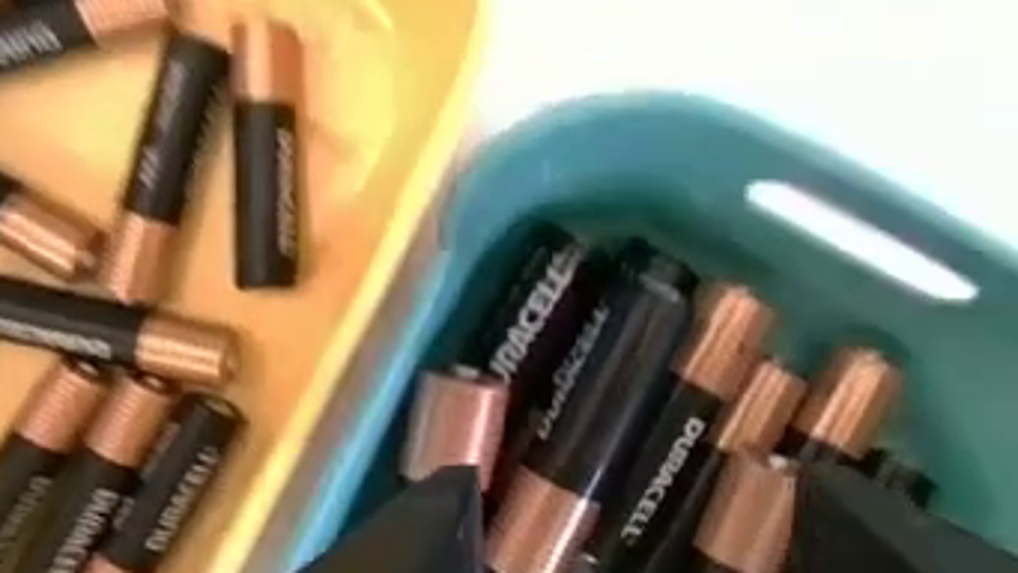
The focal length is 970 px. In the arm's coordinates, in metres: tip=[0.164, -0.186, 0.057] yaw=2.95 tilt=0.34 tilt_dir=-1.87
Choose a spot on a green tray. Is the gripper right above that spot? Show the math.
Green tray: pixel (625, 467)
Spot straight below the gripper: (607, 473)
Error right in the picture ≈ 0.004 m
Error up in the picture ≈ 0.001 m
Picture right, in the arm's axes = (cos(yaw), sin(yaw)) = (cos(2.95), sin(2.95)) = (-0.982, 0.190)
Picture up, in the arm's axes = (-sin(yaw), cos(yaw)) = (-0.190, -0.982)
Move = error right × picture right + error up × picture up = 0.004 × (-0.982, 0.190) + 0.001 × (-0.190, -0.982) = (-0.004, 0.000) m
Target = tip + move = (0.164, -0.186) + (-0.004, 0.000) = (0.160, -0.186) m
Distance to move = √((-0.004)² + 0.000²) = 0.004 m
Lined up (within 0.02 m)? 0.004 < 0.02, so yes
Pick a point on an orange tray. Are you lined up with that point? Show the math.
Orange tray: pixel (46, 359)
Spot straight below the gripper: (607, 473)
Error right in the picture ≈ -0.090 m
Error up in the picture ≈ 0.017 m
Picture right, in the arm's axes = (cos(yaw), sin(yaw)) = (cos(2.95), sin(2.95)) = (-0.982, 0.190)
Picture up, in the arm's axes = (-sin(yaw), cos(yaw)) = (-0.190, -0.982)
Move = error right × picture right + error up × picture up = -0.090 × (-0.982, 0.190) + 0.017 × (-0.190, -0.982) = (0.085, -0.034) m
Target = tip + move = (0.164, -0.186) + (0.085, -0.034) = (0.249, -0.220) m
Distance to move = √(0.085² + (-0.034)²) = 0.092 m
Lined up (within 0.02 m)? 0.092 ≥ 0.02, so no
